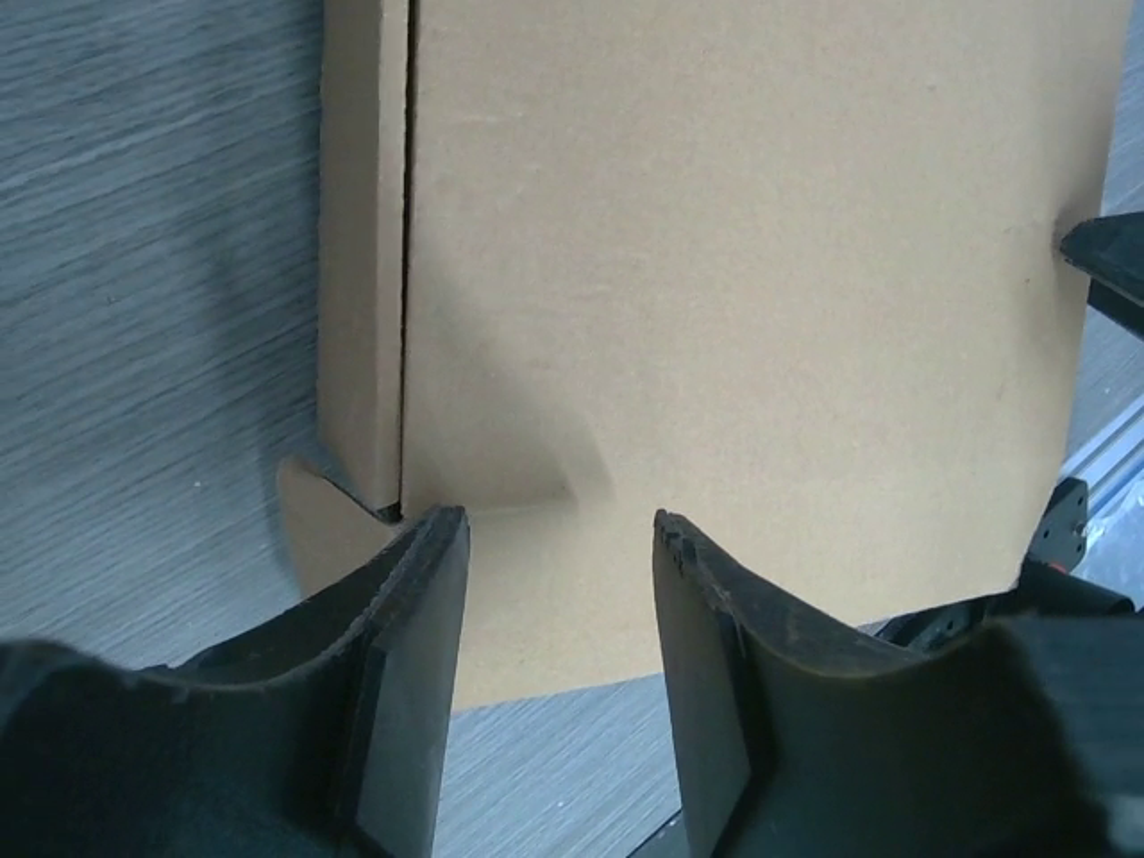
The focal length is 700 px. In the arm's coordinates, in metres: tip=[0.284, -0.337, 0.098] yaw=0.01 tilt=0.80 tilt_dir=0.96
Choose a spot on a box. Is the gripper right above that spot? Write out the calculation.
Box: pixel (728, 272)
Going straight down, the gripper lands at: (544, 510)
Error right in the image ~ 0.050 m
Error up in the image ~ 0.051 m
Image right, in the arm's axes = (cos(yaw), sin(yaw)) = (cos(0.01), sin(0.01)) = (1.000, 0.010)
Image up, in the arm's axes = (-sin(yaw), cos(yaw)) = (-0.010, 1.000)
Move = error right * image right + error up * image up = 0.050 * (1.000, 0.010) + 0.051 * (-0.010, 1.000) = (0.049, 0.051) m
Goal = tip + move = (0.284, -0.337) + (0.049, 0.051) = (0.333, -0.286) m
Length of the move = sqrt(0.049**2 + 0.051**2) = 0.071 m
Lined up (within 0.02 m)? 0.071 >= 0.02, so no
